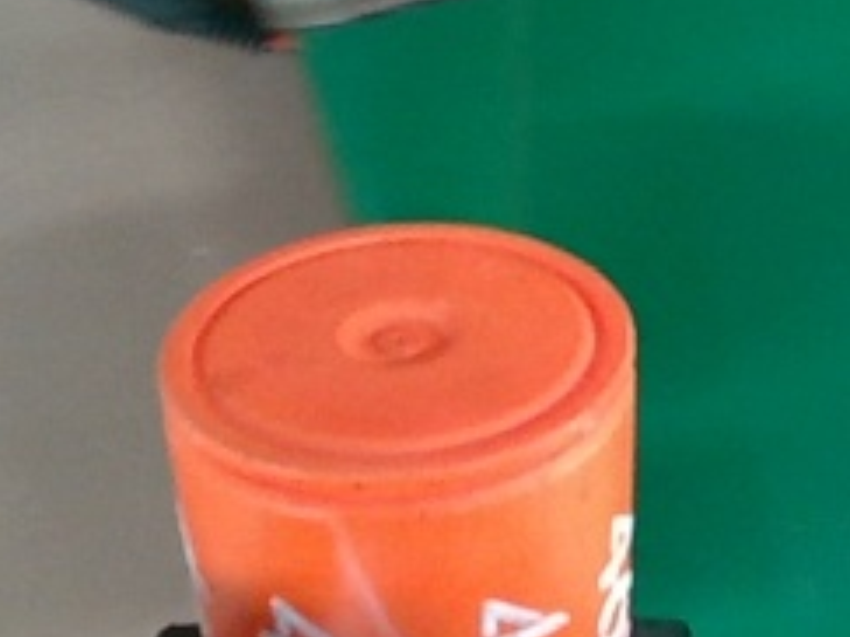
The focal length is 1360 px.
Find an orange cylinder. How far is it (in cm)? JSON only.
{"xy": [397, 397], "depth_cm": 12.2}
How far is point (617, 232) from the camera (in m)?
0.204
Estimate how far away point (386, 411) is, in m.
0.120
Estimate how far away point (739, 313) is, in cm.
20.8
